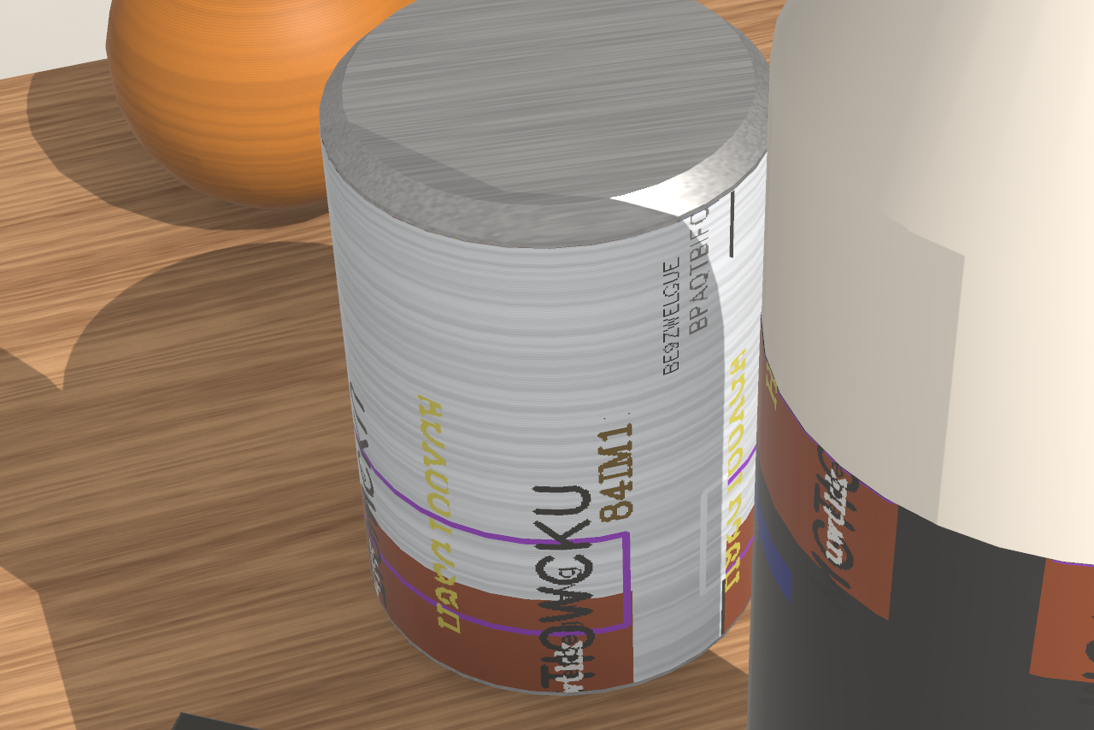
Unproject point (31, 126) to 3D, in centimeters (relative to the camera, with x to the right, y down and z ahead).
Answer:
(-12.2, -5.7, 57.1)

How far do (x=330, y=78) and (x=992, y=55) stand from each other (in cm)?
18.9

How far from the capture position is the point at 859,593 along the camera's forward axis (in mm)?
266

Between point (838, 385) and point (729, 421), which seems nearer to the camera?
point (838, 385)

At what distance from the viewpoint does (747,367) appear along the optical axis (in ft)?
1.309

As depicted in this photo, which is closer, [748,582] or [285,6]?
[748,582]

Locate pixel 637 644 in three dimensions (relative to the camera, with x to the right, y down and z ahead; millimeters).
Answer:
(16, 49, 420)

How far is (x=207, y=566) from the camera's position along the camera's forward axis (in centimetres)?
45.9

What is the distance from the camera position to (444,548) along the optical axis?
41.0 cm

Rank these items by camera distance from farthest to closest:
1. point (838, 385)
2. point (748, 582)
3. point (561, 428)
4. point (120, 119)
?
point (120, 119)
point (748, 582)
point (561, 428)
point (838, 385)

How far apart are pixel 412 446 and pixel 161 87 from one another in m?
0.140

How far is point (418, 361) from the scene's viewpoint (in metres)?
0.384

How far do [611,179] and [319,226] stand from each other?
18.4 centimetres

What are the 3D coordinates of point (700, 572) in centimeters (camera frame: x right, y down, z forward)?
(2.7, 3.6, 41.8)

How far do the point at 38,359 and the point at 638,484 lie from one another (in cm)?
16.6

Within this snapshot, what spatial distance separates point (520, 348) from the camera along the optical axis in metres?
0.373

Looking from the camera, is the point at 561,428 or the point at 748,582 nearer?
the point at 561,428

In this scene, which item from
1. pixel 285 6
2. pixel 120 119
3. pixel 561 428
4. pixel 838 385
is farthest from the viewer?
pixel 120 119

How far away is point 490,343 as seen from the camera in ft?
1.226

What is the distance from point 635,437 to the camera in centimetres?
38.8

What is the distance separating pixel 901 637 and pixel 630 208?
0.372 ft

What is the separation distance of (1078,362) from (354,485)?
0.860 feet

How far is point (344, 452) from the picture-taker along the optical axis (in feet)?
1.580
